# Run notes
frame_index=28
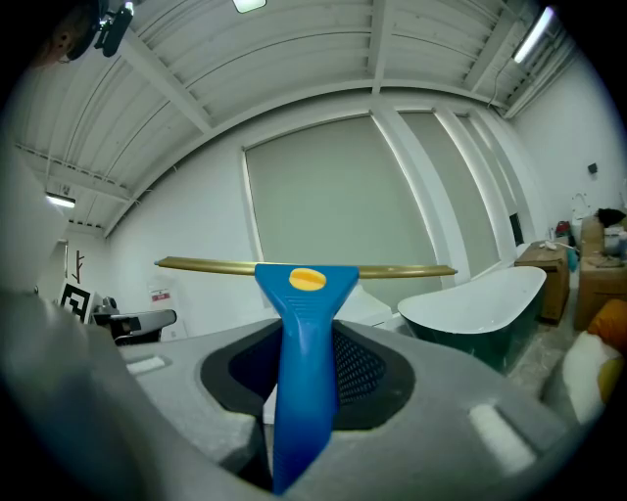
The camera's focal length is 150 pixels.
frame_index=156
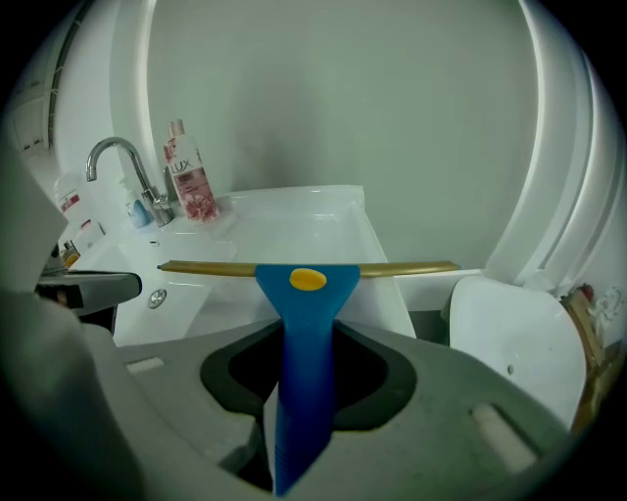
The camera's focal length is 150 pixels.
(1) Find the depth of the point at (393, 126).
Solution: 271mm.
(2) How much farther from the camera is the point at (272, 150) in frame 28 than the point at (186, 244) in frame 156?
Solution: 1135mm.
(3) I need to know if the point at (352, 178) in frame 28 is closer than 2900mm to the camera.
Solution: Yep.
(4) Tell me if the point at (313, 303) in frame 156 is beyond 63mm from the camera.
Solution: Yep.
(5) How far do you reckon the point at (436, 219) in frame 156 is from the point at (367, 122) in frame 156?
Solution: 352mm.
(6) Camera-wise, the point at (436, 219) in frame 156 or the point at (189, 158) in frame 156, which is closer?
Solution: The point at (189, 158) in frame 156.
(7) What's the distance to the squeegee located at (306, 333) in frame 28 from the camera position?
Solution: 89mm.
